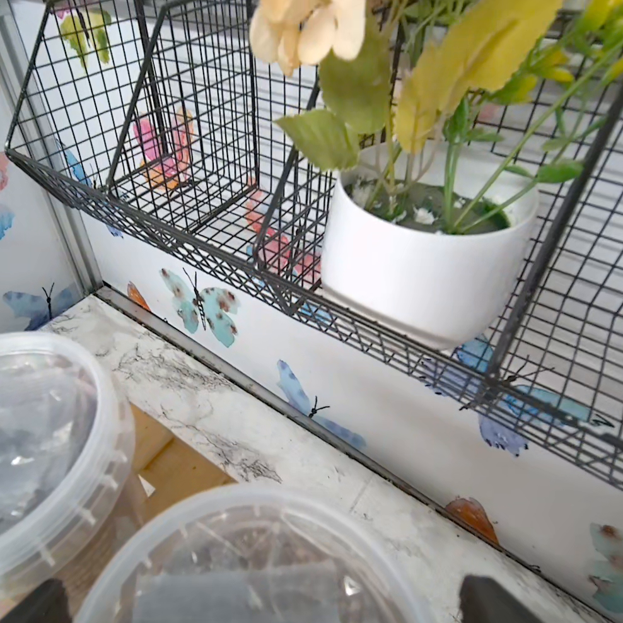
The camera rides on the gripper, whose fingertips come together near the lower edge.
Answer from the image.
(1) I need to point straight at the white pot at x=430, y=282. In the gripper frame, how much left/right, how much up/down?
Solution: right 7.3 cm / up 3.7 cm
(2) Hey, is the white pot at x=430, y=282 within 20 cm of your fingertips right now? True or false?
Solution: true
